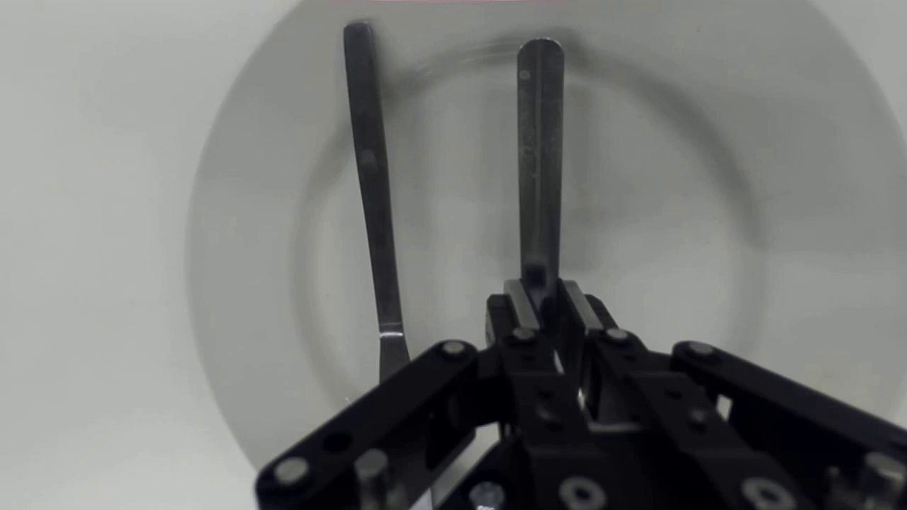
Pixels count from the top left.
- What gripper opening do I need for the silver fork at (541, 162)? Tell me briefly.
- It measures about 1.5cm.
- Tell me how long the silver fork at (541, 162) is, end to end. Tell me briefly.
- around 9.0cm
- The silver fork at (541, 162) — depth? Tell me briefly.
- About 16.4cm.
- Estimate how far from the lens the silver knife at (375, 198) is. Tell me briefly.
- I'd estimate 17.8cm.
